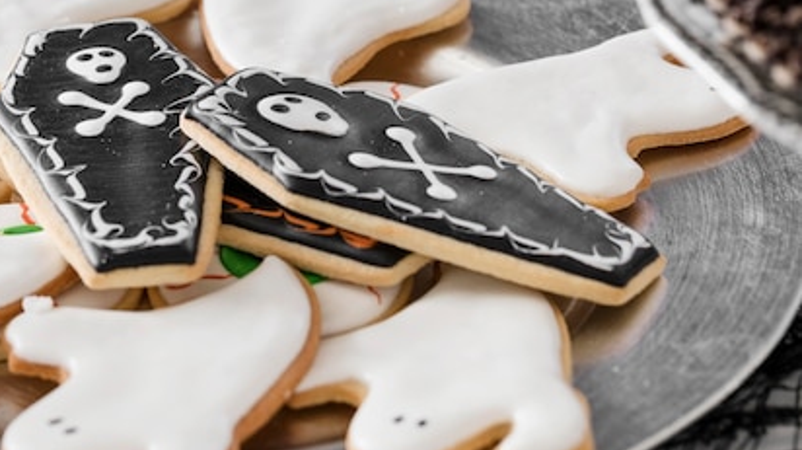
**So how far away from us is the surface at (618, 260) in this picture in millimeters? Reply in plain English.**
553 mm or so.

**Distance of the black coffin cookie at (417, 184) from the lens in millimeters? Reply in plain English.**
Estimated at 565 mm.

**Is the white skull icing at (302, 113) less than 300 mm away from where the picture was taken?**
no

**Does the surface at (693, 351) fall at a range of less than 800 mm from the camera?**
yes

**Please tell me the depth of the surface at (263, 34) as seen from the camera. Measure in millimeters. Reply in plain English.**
Estimated at 636 mm.

